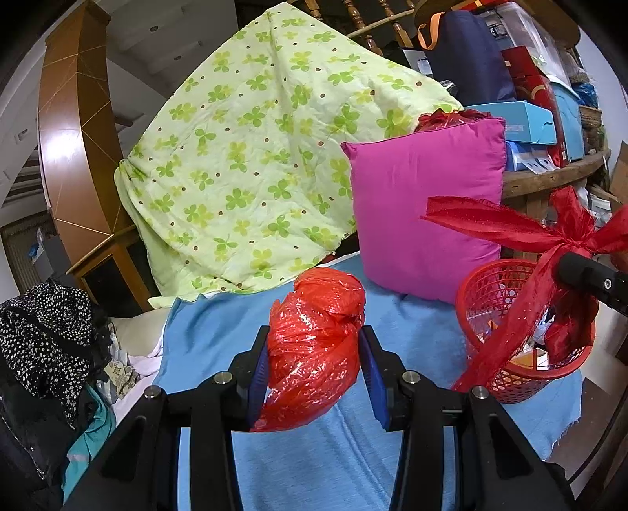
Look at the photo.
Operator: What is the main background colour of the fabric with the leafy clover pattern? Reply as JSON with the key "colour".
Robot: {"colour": "pale green"}
Operator: How far is the point at column 459, row 192 from where the picture was taken?
Robot: 34.0cm
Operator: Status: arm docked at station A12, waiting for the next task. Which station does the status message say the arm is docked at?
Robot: The arm is docked at station A12.
Operator: what's the real distance the point at column 108, row 241 to the smooth blue cloth at column 345, row 452
Robot: 116.5cm
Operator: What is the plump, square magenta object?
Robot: It is a cushion.
Operator: Please identify which of the smooth blue cloth at column 345, row 452 and the point at column 238, row 404 is nearest the camera.
Robot: the point at column 238, row 404
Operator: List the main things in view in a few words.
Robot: Cushion, patterned fabric, blue cloth, red plastic bags, basket, boxes, clothes, gripper arms.
